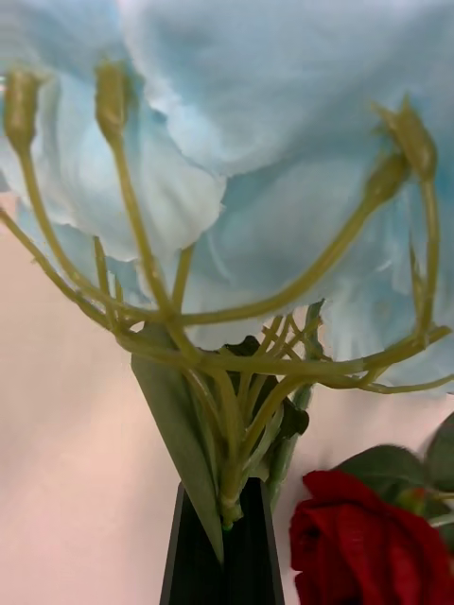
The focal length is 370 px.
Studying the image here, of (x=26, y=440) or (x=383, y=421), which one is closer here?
(x=26, y=440)

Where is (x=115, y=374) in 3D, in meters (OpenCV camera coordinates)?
(-0.059, 0.039, 0.201)

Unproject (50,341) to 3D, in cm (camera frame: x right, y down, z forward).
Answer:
(-8.9, 2.0, 18.9)

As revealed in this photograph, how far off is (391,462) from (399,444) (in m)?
0.02

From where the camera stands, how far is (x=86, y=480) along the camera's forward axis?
0.670 ft

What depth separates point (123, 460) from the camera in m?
0.21

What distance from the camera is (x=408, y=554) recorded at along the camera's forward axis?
0.611 ft

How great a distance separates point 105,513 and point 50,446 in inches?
2.05

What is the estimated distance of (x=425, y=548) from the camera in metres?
0.19

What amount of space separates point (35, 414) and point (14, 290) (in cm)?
6.6

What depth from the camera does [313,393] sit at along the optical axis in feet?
0.77

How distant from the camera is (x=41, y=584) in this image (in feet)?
0.68

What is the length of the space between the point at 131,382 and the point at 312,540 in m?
0.14

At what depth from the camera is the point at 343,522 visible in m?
0.19

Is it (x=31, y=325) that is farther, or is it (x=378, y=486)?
(x=378, y=486)

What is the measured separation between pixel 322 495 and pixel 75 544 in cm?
14.5

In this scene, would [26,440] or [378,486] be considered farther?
[378,486]

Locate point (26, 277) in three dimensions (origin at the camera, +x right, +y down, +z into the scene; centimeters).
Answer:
(-9.8, -1.3, 18.2)

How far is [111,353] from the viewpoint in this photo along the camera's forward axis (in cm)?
19.8

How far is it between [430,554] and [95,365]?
19.7 centimetres

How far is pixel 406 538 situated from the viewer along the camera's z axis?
0.19 metres
